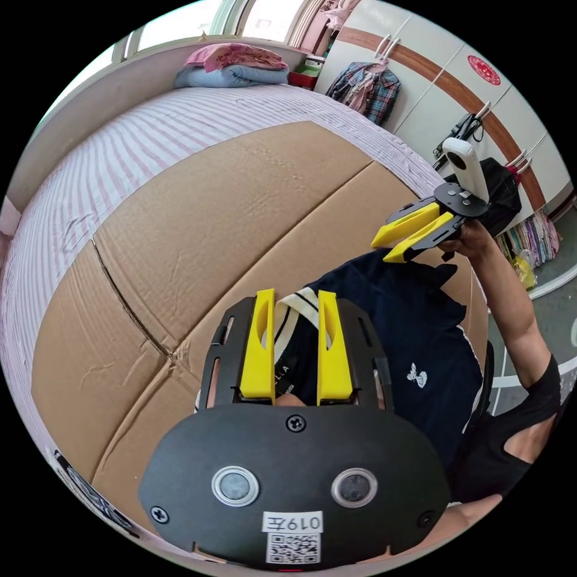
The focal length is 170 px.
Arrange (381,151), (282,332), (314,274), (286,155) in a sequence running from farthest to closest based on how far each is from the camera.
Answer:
(381,151), (286,155), (314,274), (282,332)

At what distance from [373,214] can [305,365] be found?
0.342 metres

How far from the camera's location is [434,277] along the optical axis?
0.277 m

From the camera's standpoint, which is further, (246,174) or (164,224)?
(246,174)

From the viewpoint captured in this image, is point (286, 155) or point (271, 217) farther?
point (286, 155)

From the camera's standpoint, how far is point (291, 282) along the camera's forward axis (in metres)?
0.239

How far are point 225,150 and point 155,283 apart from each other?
318 mm

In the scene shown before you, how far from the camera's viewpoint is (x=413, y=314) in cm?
26.4

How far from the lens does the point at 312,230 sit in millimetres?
273

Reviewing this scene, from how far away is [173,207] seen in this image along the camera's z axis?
0.219 meters

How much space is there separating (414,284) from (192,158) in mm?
522

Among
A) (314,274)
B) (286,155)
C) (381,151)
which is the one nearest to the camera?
(314,274)

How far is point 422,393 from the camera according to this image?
226 millimetres

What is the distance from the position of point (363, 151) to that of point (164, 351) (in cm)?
74.6

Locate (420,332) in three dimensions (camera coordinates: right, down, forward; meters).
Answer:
(0.244, 0.077, 0.259)

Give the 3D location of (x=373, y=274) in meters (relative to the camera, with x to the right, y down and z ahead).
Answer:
(0.137, -0.029, 0.262)

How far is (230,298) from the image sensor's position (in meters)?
0.211

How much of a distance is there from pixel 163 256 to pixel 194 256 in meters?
0.049

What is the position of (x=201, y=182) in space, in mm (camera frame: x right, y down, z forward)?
(-164, -200, 244)

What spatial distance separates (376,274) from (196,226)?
30.0 centimetres

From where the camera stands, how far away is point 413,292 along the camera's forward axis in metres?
0.274

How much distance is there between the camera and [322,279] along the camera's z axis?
0.238 meters

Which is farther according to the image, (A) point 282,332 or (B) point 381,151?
(B) point 381,151
